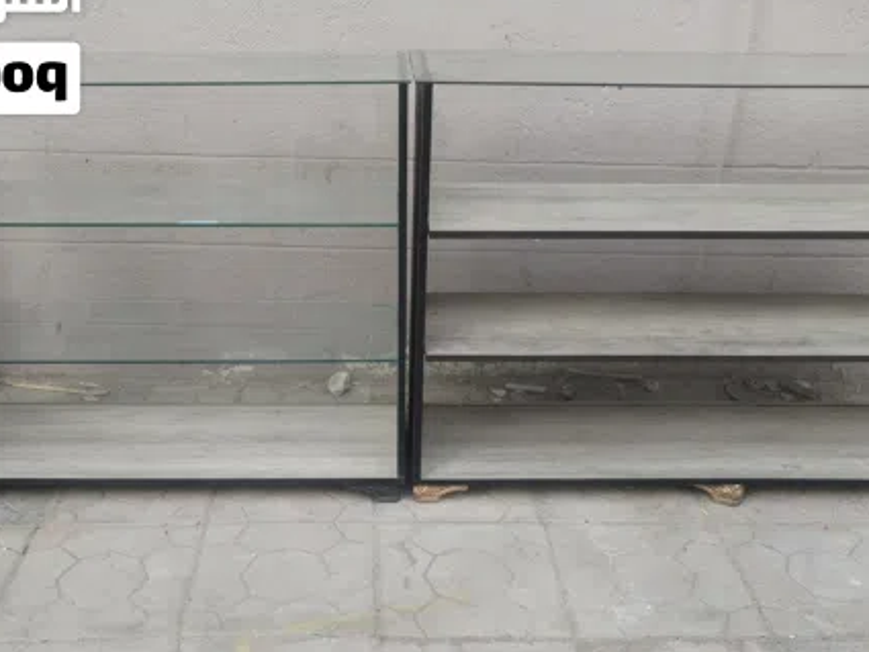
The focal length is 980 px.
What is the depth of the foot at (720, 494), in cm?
240.5
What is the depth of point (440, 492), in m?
2.393
